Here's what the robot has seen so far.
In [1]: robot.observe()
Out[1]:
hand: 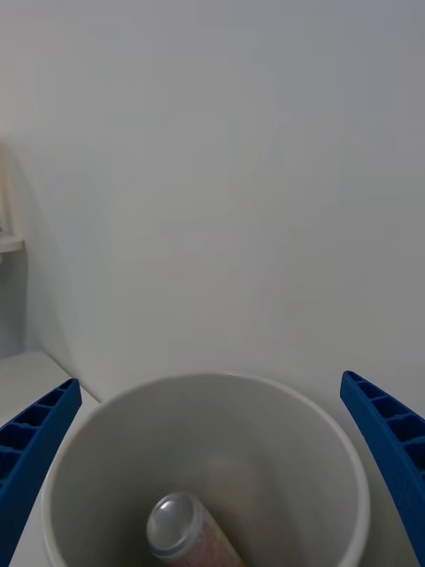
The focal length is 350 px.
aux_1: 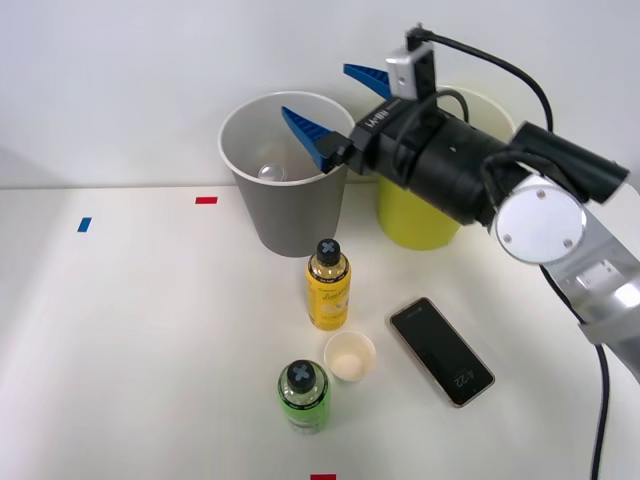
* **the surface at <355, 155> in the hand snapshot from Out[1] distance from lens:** 10 inches
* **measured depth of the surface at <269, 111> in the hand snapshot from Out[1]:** 12 inches
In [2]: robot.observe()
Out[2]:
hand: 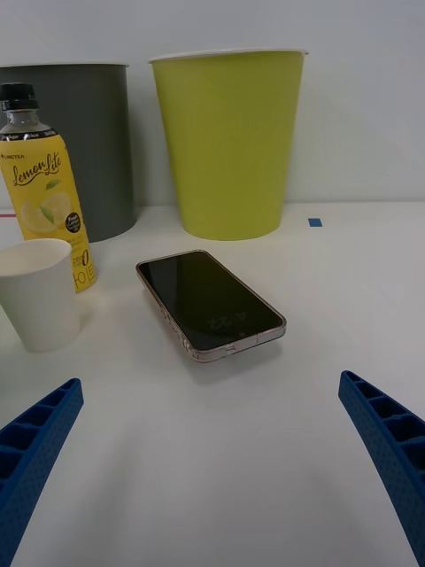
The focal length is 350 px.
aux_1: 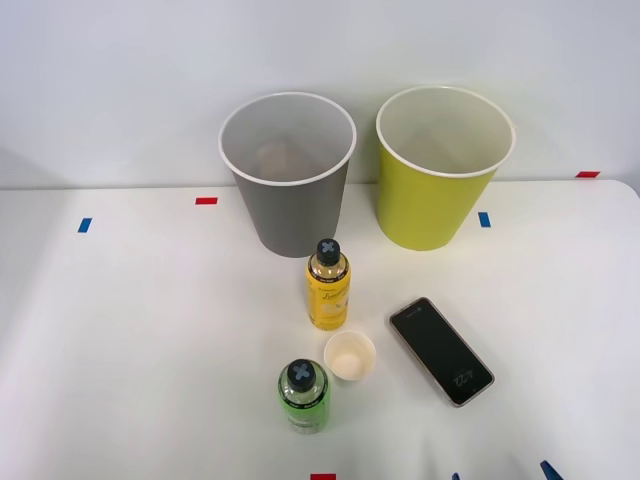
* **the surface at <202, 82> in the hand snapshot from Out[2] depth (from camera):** 15 inches
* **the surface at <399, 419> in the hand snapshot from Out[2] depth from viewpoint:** 4 inches
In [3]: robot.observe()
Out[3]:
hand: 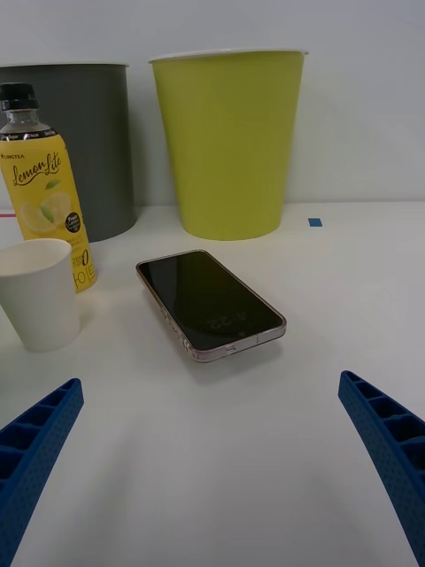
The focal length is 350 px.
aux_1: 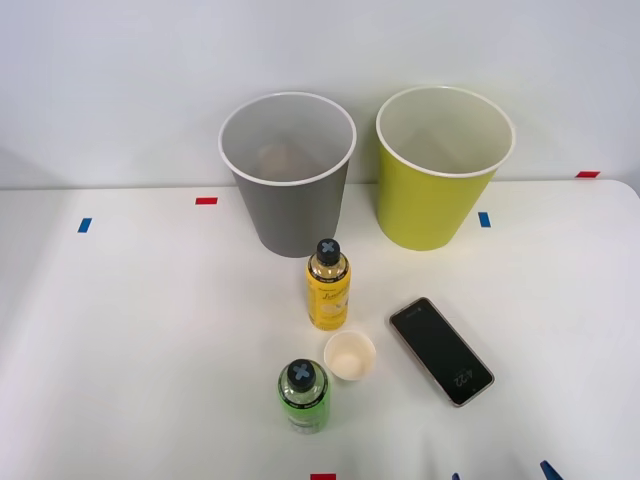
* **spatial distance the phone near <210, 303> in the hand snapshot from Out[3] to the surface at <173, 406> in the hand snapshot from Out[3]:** 3 inches
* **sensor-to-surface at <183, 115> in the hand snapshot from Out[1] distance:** 14 inches
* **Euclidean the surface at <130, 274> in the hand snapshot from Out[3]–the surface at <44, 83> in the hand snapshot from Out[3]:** 9 inches
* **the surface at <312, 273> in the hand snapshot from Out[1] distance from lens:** 12 inches
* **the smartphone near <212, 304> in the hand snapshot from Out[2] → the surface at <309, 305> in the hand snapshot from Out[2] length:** 4 inches
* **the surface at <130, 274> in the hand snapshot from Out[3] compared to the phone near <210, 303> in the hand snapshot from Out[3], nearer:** the phone near <210, 303> in the hand snapshot from Out[3]
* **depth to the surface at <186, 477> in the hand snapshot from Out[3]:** 8 inches
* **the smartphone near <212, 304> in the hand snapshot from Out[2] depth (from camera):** 11 inches
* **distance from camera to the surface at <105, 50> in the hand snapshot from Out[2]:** 21 inches
